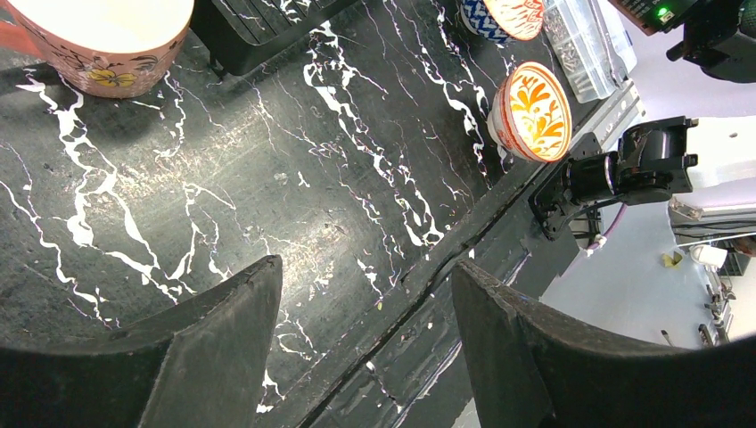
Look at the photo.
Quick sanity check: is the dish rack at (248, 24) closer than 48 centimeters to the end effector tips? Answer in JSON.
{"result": true}
